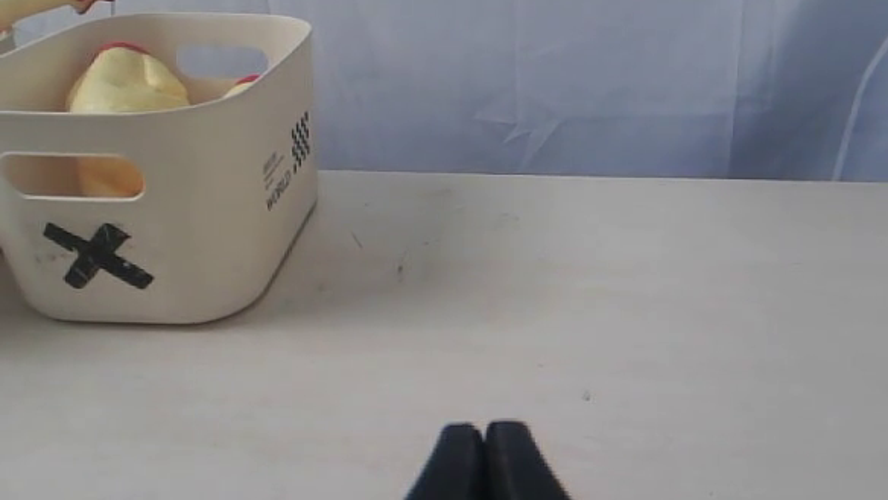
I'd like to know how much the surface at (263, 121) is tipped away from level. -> 84°.
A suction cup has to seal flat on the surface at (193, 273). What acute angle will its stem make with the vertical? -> 83°.
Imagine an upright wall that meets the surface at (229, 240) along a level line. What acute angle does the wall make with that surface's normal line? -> 84°.
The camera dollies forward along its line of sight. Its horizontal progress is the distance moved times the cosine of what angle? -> 29°.
